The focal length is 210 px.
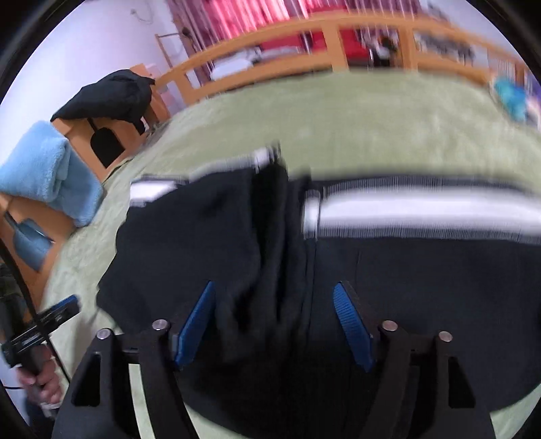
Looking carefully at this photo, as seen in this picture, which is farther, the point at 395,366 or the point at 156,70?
the point at 156,70

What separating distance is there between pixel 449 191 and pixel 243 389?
0.228 m

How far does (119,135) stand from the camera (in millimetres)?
671

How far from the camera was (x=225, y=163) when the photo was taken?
0.370 meters

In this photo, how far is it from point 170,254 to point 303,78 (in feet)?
2.334

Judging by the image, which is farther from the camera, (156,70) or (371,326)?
(156,70)

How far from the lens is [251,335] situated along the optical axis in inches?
4.91

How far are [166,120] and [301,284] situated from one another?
3.569 ft

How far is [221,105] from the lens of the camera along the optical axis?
2.132 feet

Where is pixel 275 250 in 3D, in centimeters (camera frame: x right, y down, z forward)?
(0.0, 1.6, 16.3)

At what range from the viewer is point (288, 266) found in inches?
6.37

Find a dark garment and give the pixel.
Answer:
(108,98)

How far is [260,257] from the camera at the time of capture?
0.526 ft

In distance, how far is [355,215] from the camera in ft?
0.563

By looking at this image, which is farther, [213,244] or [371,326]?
[213,244]

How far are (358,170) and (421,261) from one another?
0.161 metres

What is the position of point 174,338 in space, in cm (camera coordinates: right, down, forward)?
(-3.8, 4.1, 6.5)

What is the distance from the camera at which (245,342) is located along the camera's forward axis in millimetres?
121

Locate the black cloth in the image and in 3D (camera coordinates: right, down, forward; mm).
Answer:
(210, 236), at (-56, 6, 174)
